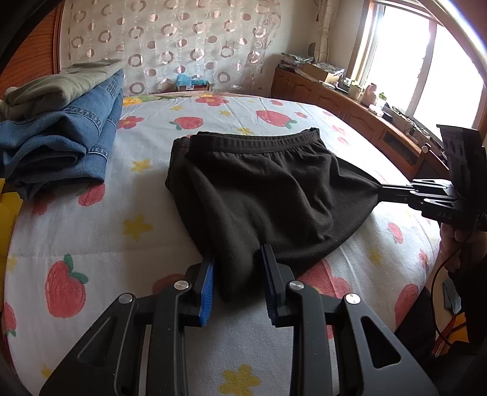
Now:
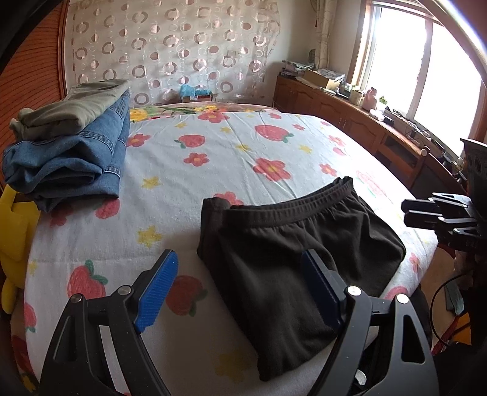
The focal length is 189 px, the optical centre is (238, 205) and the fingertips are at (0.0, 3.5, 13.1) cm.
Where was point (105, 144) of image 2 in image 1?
[91, 121]
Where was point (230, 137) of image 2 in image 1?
[230, 120]
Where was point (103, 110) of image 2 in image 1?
[93, 85]
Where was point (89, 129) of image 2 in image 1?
[74, 104]
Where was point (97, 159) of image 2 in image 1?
[81, 137]
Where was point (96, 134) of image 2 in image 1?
[83, 110]
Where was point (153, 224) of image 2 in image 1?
[141, 213]
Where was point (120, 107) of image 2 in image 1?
[111, 85]
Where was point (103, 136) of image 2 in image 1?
[90, 112]
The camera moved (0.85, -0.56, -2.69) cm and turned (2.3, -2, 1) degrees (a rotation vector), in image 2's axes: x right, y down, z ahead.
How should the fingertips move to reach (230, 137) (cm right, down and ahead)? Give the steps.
In image 1: (230, 120)
Lens distortion: small
Without the rotation = (230, 120) rotated by (-2.3, 2, -1) degrees = (235, 129)
Disparity in y = 129 - 137 = -8 px, too small to triangulate
Estimated depth ≈ 31.2 cm
Right of the camera ≈ -1.4 cm
Down from the camera ≈ -11.7 cm
From the fingertips = (right, down, depth) - fingertips = (-1.4, -11.7, 31.2) - (0.0, 3.5, 13.1) = (-1.4, -15.2, 18.1) cm
Between the fingers? no
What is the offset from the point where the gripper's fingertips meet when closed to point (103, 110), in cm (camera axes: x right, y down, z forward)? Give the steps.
In image 1: (93, 85)
Lens distortion: too large to triangulate
Estimated depth ≈ 15.9 cm
Right of the camera ≈ -15.9 cm
Down from the camera ≈ -11.3 cm
From the fingertips = (right, down, depth) - fingertips = (-15.9, -11.3, 15.9) - (0.0, 3.5, 13.1) = (-15.9, -14.8, 2.8) cm
Between the fingers? no
